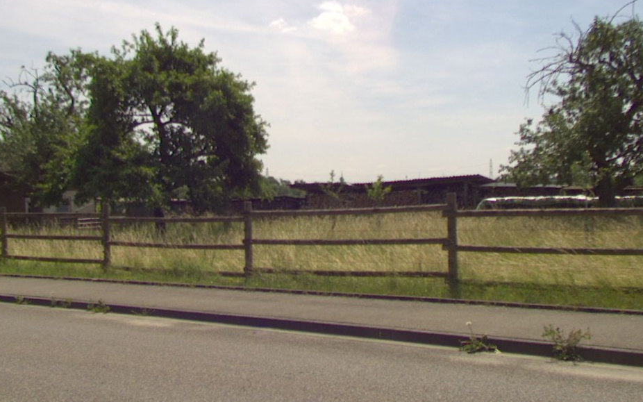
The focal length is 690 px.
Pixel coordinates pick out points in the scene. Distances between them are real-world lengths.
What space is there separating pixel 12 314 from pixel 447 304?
6627 mm

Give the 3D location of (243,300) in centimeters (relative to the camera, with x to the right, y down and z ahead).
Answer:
(-123, 151, 1069)

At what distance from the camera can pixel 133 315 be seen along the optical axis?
33.9 ft

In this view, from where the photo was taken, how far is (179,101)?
25.6 m

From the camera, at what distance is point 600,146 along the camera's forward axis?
23.0 metres

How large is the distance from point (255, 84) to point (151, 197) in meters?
6.59

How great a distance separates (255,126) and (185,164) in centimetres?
364

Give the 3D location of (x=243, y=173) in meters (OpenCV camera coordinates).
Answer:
(-3.16, -1.07, 27.59)

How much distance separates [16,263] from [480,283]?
11.4m

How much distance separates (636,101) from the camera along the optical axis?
24.6 metres

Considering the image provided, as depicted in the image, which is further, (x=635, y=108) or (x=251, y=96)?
(x=251, y=96)

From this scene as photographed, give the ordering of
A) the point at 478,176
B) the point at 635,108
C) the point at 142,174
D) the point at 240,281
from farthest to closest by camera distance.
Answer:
the point at 478,176
the point at 635,108
the point at 142,174
the point at 240,281

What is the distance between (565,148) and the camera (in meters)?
24.0

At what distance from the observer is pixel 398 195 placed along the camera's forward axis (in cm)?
3641

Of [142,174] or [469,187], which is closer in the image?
[142,174]

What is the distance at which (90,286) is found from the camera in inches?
506

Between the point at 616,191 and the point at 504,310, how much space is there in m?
18.4

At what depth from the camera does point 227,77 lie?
978 inches

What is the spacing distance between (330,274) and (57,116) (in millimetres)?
21662

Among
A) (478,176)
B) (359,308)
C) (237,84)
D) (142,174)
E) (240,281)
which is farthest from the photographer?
(478,176)

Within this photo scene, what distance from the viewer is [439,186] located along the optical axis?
36810 mm

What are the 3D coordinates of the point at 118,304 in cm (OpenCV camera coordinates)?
(-322, 159, 1070)
